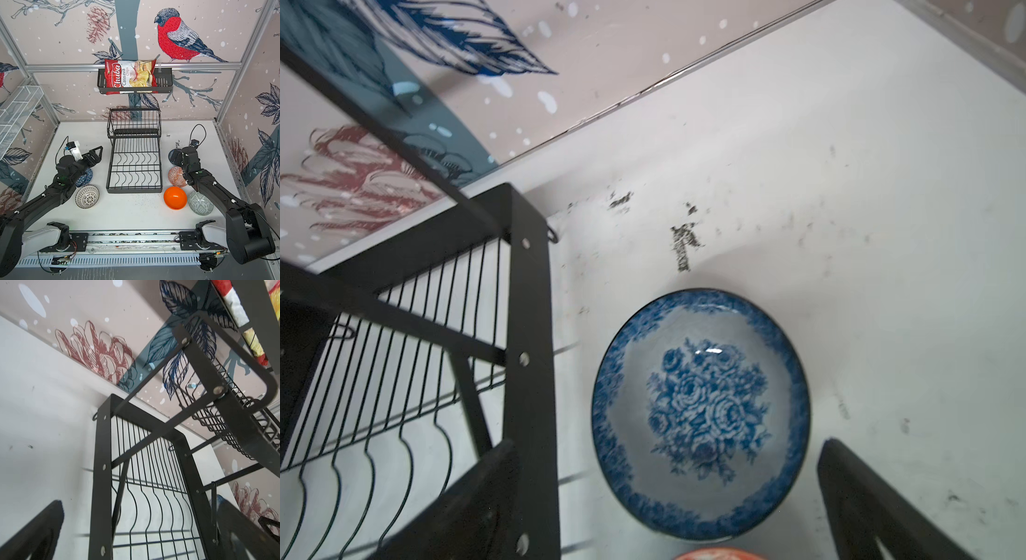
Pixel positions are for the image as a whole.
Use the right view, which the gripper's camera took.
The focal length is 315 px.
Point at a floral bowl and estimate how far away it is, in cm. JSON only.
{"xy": [701, 412], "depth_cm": 21.3}
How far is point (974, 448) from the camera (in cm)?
16.0
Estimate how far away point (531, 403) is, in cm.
20.8
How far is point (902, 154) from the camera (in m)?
0.248
